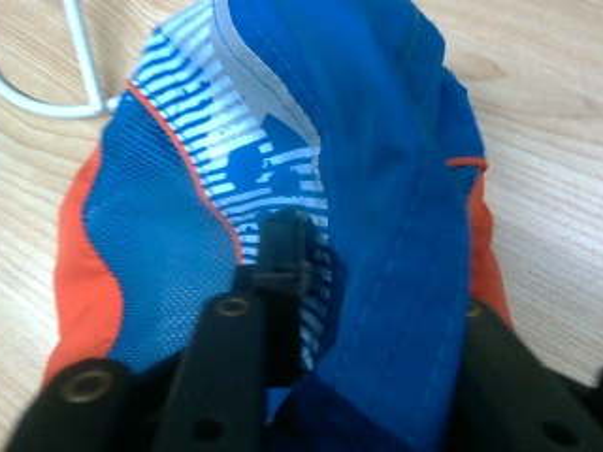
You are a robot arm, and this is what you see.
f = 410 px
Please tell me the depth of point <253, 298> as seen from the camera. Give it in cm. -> 7.7 cm
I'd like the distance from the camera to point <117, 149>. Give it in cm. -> 11.0 cm
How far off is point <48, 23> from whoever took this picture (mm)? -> 189 mm
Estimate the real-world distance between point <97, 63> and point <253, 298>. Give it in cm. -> 15.9 cm
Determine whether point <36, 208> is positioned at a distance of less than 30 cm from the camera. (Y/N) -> Y
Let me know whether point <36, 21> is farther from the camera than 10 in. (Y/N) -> N
